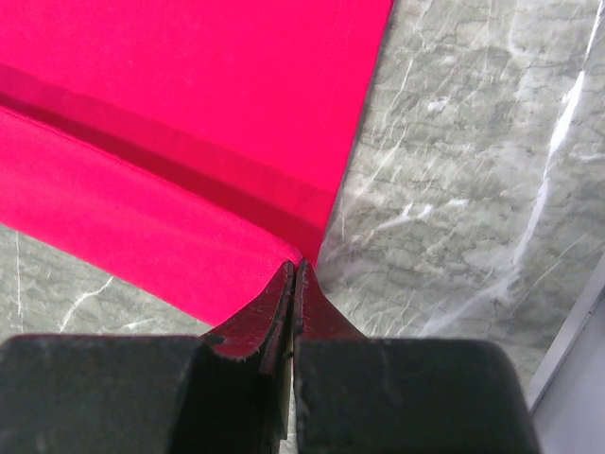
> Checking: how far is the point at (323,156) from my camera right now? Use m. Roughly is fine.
About 0.18 m from the camera.
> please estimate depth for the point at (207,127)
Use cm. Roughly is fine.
Maybe 19 cm.
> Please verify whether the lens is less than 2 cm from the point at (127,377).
no
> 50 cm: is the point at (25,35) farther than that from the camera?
no
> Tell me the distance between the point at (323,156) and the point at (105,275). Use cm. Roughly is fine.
Somewhere around 16 cm.
